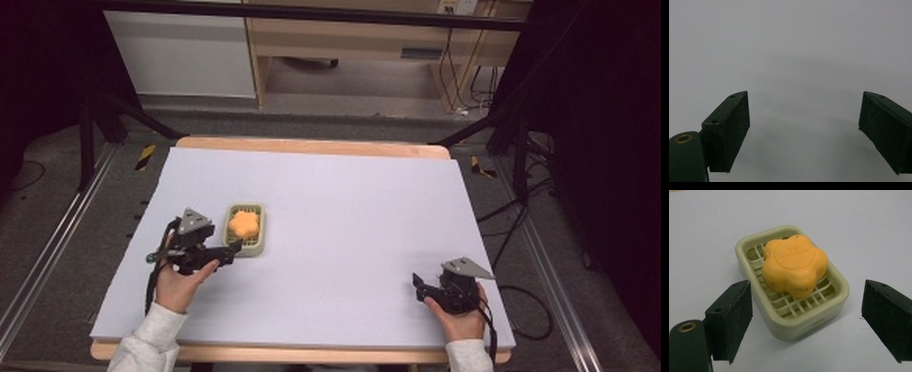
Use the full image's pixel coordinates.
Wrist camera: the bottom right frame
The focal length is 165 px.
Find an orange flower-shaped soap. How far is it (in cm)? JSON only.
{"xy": [794, 264], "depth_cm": 14.5}
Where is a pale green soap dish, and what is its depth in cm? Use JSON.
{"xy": [796, 321], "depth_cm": 13.8}
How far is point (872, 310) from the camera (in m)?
0.088
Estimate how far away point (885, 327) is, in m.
0.079
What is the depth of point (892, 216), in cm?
28.8
